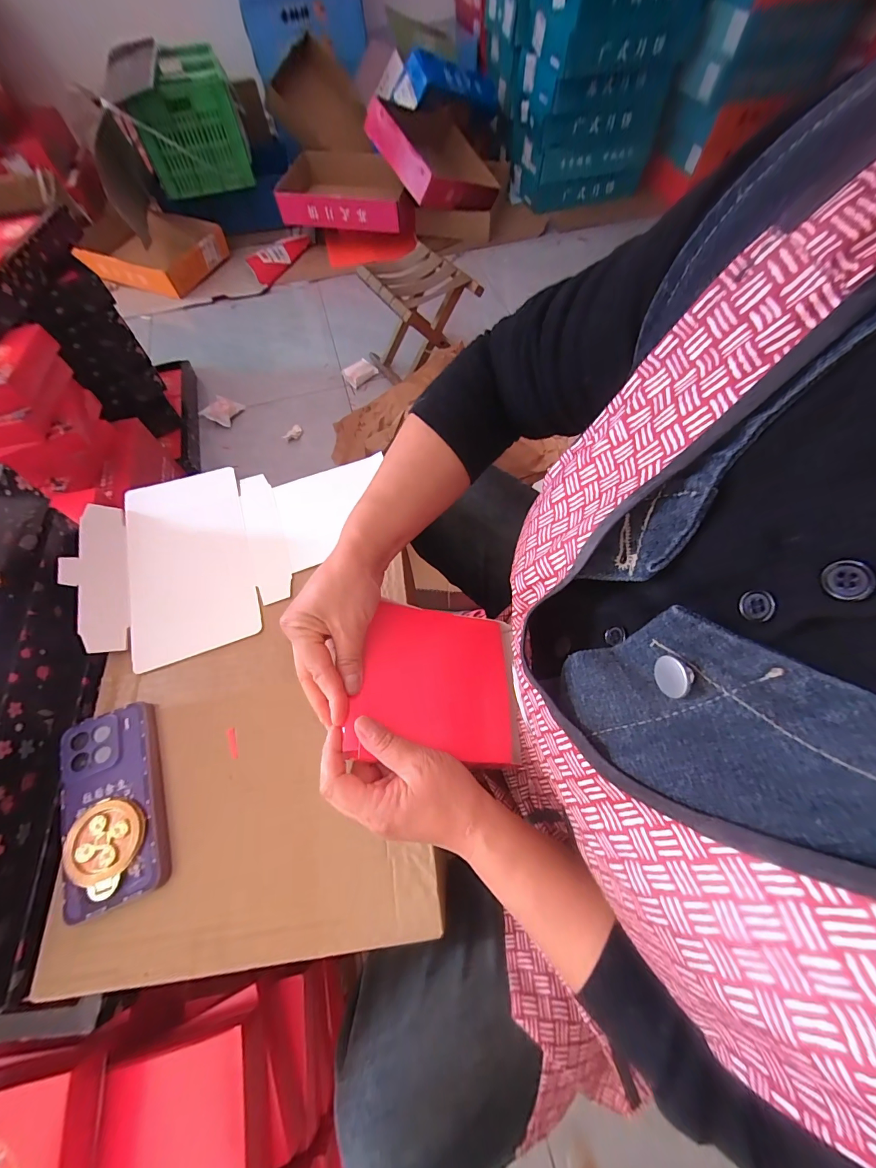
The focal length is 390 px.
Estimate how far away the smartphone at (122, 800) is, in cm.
32.8
